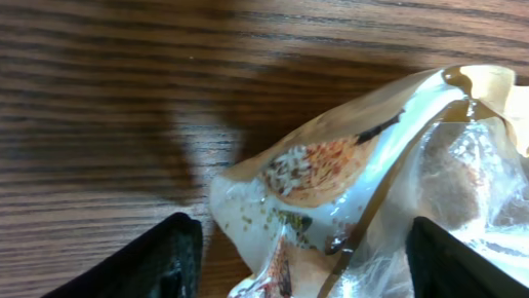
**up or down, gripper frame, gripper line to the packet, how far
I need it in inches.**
up: 0.6 inches

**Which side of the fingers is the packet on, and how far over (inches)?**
right: 2.3 inches

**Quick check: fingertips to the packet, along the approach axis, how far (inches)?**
~0.7 inches

